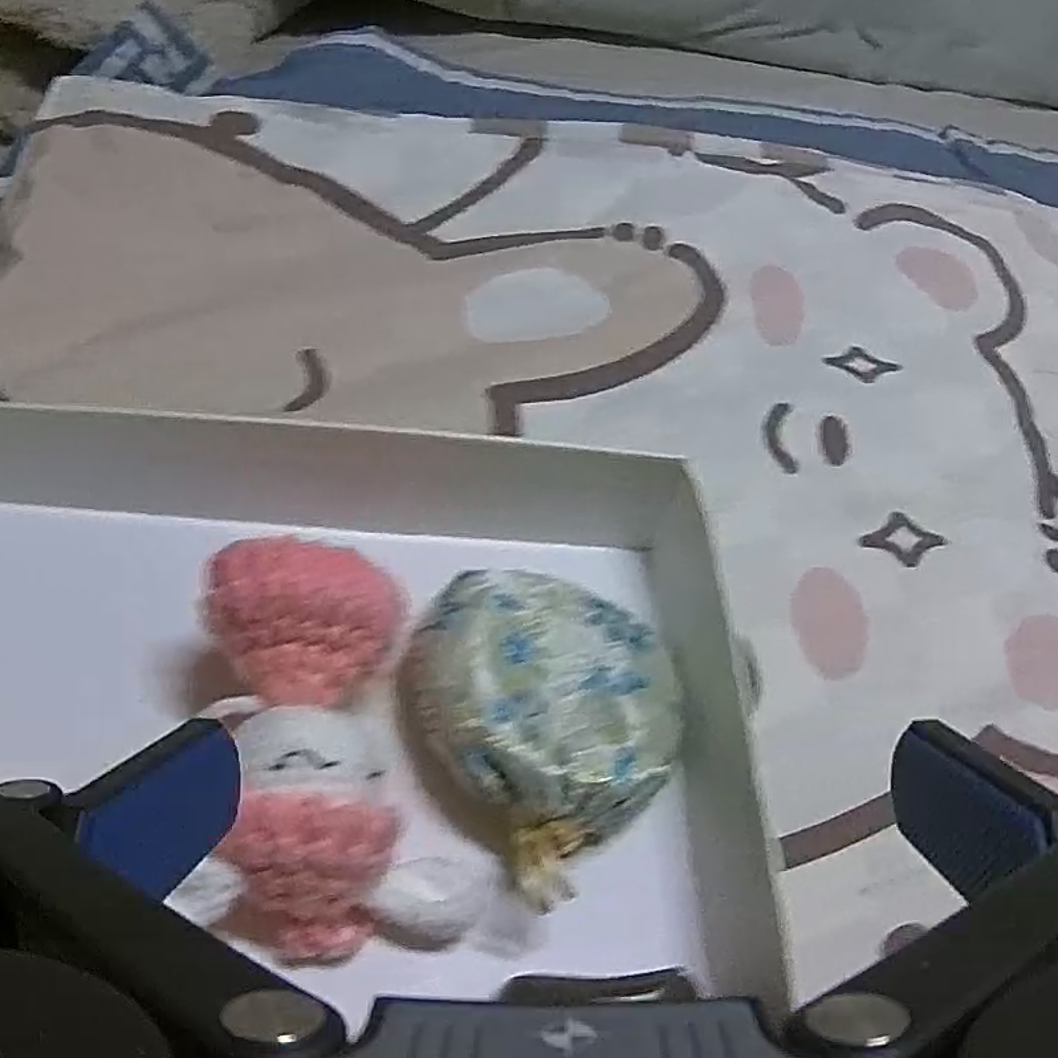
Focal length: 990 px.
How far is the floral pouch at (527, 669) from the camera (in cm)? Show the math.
Physical size ≈ 9.3 cm
Endpoints: (468, 573), (626, 828)
Size in pixels = √((626 - 468)² + (828 - 573)²) = 300 px
Distance = focal length × physical size / size in pixels = 990 × 9.3 / 300 = 30.7 cm
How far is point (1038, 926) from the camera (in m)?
0.069
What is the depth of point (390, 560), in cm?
34.3
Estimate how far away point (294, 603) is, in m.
0.256
